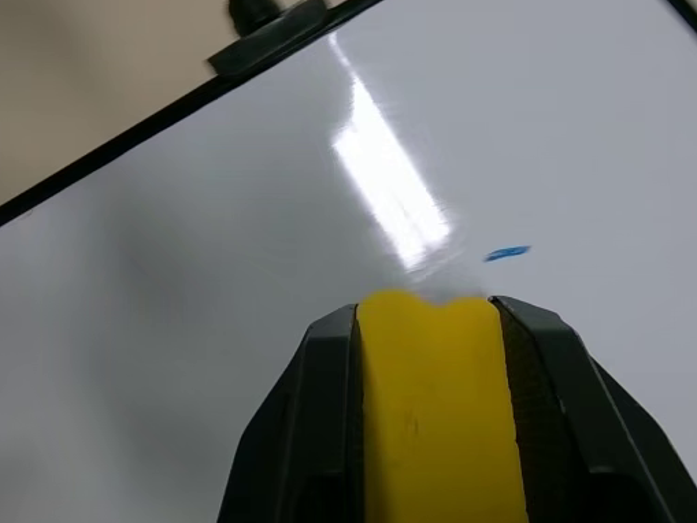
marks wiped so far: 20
Query: I want to know how far the spot at pixel (x=549, y=270) is from the camera.
Result: 4.6 in
Query: At what distance from the camera does the spot at pixel (x=348, y=349) appear?
Result: 3.2 in
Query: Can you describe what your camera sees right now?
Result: My black gripper holds a yellow object in front of a shiny white board that has a small blue mark and a bright light reflection on it.
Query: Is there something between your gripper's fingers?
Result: Yes, there is.
Query: Quick sanity check: the eraser seen at (x=430, y=440) more than 6 in out from the camera? Reply YES or NO.
Result: NO
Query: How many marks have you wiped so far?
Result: 20 marks
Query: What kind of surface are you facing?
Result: I'm facing a glossy white surface with a dark edge, which looks like a whiteboard.
Query: Need depth of the spot at pixel (x=378, y=434) from the camera.
Result: 3.2 in
